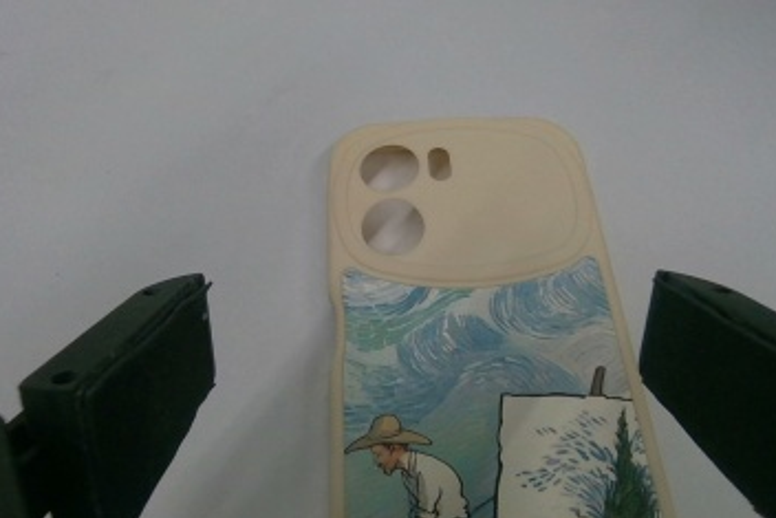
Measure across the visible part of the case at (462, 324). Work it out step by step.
Real size ≈ 7.7 cm
Edge pixels: (338, 325), (625, 323)
Size in pixels = √((625 − 338)² + (325 − 323)²) = 287 px
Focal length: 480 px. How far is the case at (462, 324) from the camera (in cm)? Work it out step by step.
Distance from the camera = focal length × real size / size in pixels = 480 × 7.7 / 287 = 12.9 cm
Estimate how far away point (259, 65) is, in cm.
18.4
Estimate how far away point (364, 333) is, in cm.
12.7
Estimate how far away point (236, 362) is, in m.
0.138
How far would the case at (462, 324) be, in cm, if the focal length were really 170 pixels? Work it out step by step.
Distance from the camera = focal length × real size / size in pixels = 170 × 7.7 / 287 = 4.6 cm
